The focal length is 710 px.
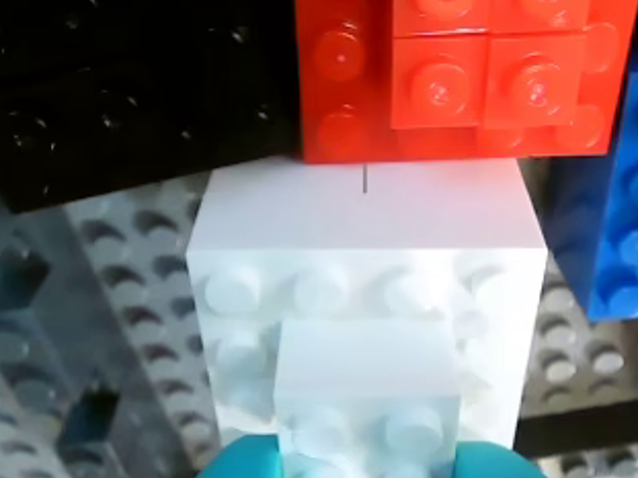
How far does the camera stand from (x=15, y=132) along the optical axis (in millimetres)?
71

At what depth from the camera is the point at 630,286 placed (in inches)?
3.19

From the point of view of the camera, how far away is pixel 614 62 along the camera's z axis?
0.067 meters

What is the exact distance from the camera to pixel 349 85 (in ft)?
0.227

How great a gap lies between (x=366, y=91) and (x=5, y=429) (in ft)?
0.290

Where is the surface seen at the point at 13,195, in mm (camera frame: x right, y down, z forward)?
(-31, -4, 75)

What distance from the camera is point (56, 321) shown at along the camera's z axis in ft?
0.298

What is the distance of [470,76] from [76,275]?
0.205ft

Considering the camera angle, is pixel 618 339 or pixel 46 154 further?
pixel 618 339

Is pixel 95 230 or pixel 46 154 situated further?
pixel 95 230

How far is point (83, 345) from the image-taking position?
0.317 ft

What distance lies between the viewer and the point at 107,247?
102 millimetres

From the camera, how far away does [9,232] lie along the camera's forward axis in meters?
0.084

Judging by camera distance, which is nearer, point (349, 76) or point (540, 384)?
point (349, 76)

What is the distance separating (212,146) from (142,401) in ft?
0.179

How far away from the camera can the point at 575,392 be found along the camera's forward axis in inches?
4.72

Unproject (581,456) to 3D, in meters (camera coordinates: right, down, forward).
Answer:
(0.043, 0.036, 0.116)

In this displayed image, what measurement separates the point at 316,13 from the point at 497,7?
0.017 meters

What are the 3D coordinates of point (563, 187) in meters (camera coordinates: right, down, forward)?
(0.031, -0.006, 0.091)

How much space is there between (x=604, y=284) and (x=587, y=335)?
33 millimetres
